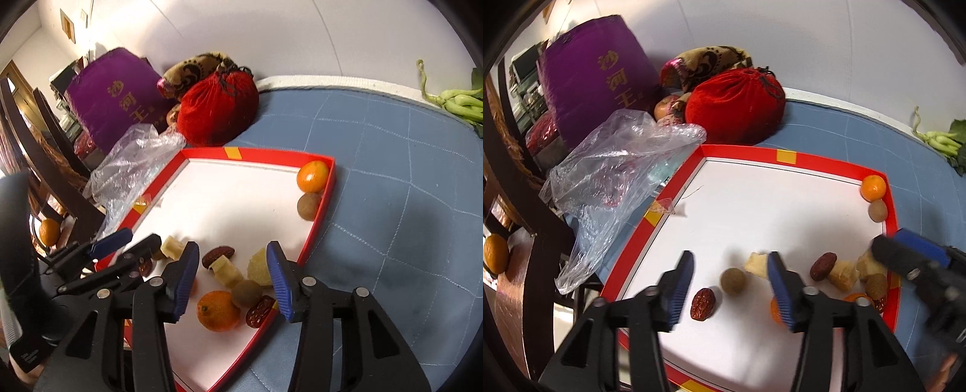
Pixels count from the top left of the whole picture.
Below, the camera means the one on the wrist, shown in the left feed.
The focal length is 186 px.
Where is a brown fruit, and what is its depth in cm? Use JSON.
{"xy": [309, 206], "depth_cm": 14.7}
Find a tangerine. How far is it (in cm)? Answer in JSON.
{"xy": [218, 311], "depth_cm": 11.4}
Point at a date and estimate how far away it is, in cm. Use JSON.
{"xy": [260, 311], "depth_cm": 11.5}
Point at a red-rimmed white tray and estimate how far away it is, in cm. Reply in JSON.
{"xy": [260, 155], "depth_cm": 21.9}
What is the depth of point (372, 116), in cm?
17.6
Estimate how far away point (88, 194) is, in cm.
42.0
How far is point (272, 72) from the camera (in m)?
0.358
